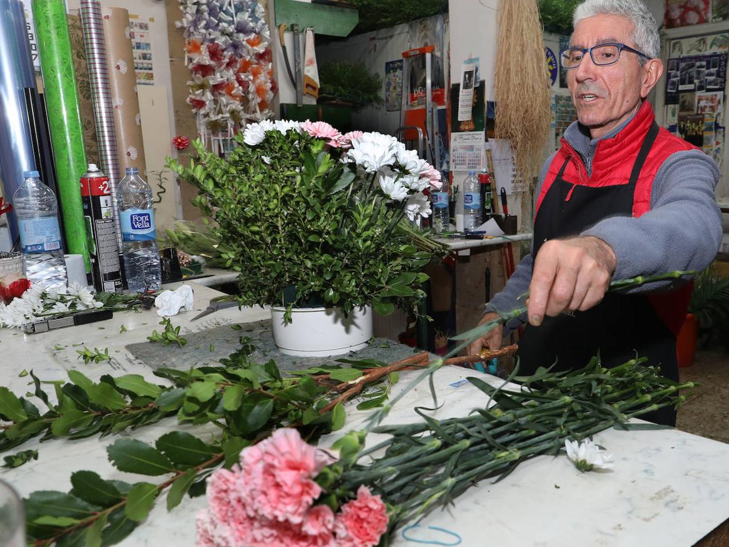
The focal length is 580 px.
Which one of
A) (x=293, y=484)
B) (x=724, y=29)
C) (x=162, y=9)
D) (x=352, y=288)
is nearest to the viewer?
(x=293, y=484)

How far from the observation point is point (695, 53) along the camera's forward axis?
17.3ft

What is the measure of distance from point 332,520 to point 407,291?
645 mm

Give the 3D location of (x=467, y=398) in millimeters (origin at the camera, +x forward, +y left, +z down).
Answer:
(999, -177, 214)

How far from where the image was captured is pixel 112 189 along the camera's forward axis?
2.59 metres

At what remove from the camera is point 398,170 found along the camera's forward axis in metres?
1.16

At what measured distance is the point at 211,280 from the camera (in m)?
2.22

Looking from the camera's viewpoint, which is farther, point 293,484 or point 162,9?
point 162,9

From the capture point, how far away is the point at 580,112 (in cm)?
172

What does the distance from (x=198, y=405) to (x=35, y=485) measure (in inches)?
10.0

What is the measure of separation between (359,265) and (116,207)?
5.85 ft

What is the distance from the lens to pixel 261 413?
0.72m

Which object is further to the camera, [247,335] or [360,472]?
[247,335]

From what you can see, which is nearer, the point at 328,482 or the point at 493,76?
the point at 328,482

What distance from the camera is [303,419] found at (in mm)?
753

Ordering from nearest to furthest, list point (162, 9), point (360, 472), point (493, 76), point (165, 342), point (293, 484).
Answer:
1. point (293, 484)
2. point (360, 472)
3. point (165, 342)
4. point (162, 9)
5. point (493, 76)

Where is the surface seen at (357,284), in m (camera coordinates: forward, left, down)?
(1.12, 0.01, 0.02)

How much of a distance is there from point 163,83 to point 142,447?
10.1 ft

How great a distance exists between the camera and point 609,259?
838 mm

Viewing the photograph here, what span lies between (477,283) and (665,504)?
3.23 metres

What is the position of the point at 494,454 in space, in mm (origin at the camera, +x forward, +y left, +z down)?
(709, -158, 220)

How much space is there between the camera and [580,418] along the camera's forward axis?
818 millimetres

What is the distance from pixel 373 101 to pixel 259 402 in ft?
16.8
